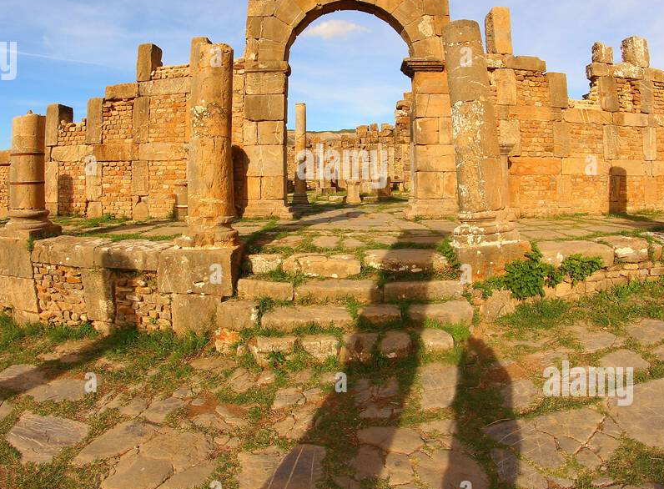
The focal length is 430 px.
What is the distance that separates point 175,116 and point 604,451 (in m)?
10.5

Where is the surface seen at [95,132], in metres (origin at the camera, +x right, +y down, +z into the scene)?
(-5.99, -2.88, 10.89)

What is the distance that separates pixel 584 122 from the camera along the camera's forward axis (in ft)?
34.7

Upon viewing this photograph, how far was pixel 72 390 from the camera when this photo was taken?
4707 millimetres

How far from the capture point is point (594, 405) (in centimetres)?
375

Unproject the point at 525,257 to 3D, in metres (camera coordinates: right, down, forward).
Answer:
(2.49, 0.15, 5.53)

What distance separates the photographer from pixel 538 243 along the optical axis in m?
6.32

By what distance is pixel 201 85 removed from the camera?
560 cm

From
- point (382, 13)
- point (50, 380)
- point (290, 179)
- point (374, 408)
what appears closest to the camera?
point (374, 408)

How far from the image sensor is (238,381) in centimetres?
445

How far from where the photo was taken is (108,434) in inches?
153

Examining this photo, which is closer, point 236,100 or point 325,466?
point 325,466

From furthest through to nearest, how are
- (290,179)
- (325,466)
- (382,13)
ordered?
(290,179)
(382,13)
(325,466)

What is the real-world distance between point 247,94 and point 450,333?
7.27m

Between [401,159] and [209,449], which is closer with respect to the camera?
[209,449]

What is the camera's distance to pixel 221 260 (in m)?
5.32

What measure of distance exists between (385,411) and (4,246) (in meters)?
6.28

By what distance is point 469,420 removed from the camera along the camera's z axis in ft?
11.9

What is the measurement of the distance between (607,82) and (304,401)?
37.7ft

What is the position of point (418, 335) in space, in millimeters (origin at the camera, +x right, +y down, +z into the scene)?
(892, 919, 4536)

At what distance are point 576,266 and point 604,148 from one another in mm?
7167

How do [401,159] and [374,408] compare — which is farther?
[401,159]

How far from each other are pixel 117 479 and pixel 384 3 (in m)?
9.86
